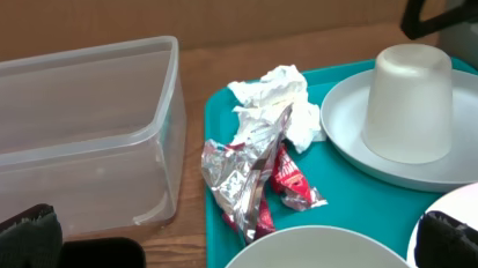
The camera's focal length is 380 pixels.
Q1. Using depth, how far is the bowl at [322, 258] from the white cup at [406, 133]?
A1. Around 13.7 cm.

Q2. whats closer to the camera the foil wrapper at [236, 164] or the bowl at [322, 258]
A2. The bowl, by the look of it.

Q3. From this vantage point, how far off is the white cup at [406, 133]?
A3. Somewhere near 30.8 cm.

